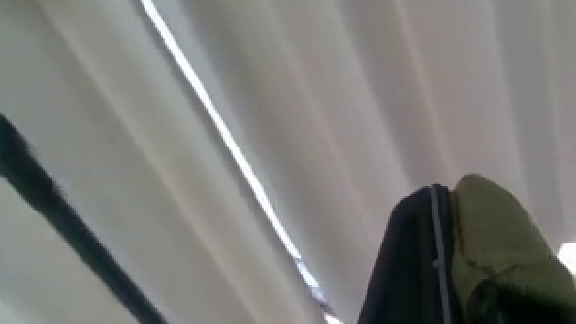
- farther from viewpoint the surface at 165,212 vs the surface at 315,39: surface at 165,212
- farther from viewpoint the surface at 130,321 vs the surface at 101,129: surface at 130,321
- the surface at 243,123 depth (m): 0.881
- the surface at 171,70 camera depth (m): 0.821
